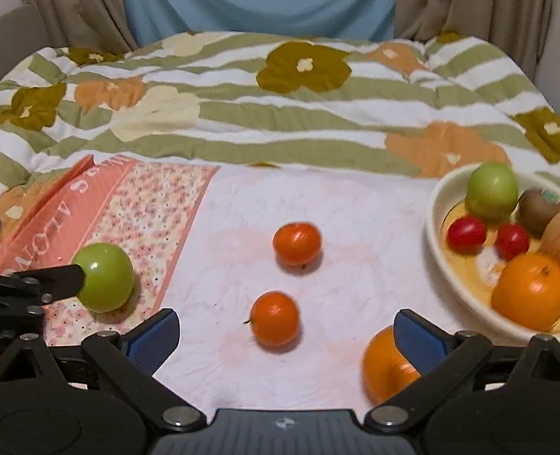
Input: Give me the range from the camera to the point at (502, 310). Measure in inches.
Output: 8.5 inches
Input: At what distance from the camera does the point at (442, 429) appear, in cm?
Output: 4.8 centimeters
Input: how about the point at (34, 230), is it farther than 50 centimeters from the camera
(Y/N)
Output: N
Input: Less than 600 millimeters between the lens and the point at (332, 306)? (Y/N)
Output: Y
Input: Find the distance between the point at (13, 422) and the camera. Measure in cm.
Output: 4.0 centimeters
